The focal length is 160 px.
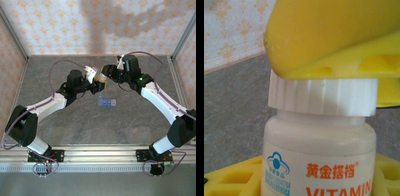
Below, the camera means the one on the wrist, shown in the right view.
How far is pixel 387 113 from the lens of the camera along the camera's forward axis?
1.632ft

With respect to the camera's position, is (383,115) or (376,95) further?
(383,115)

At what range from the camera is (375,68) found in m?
0.04

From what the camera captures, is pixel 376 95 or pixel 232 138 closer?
pixel 376 95

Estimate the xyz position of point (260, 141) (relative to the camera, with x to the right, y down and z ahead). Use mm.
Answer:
(-88, 92, 346)

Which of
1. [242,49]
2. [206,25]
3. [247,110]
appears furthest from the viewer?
[242,49]

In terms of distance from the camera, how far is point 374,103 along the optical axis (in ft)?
0.20

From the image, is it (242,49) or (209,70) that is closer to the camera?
(209,70)

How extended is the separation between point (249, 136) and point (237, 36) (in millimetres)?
339

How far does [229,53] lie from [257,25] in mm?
140

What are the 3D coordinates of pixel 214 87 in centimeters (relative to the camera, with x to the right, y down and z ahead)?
(-23.2, -2.7, 44.0)

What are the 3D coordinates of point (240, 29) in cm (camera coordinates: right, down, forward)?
(-19.4, -21.7, 51.7)

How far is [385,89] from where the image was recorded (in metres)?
0.09

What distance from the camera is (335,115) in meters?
0.05

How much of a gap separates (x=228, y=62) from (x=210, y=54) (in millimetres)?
63

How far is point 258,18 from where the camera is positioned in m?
0.55

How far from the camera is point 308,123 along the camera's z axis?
5.5cm

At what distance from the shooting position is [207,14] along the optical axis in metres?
0.42

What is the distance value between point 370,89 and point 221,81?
0.48 m

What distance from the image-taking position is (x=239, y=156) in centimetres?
31.6

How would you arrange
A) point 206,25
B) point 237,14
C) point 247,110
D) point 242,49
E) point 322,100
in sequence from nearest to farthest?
point 322,100 → point 247,110 → point 206,25 → point 237,14 → point 242,49

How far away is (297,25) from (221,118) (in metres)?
0.38
